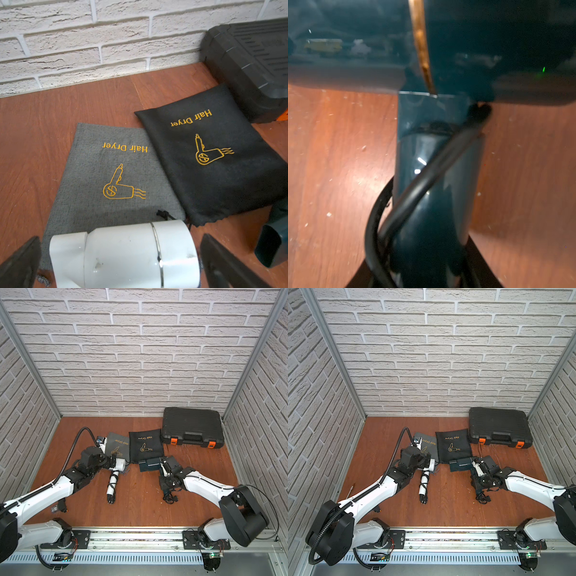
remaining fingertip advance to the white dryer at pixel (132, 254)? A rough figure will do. approximately 41 millimetres
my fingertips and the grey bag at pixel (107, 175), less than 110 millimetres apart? nope
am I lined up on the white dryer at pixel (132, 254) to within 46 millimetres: nope
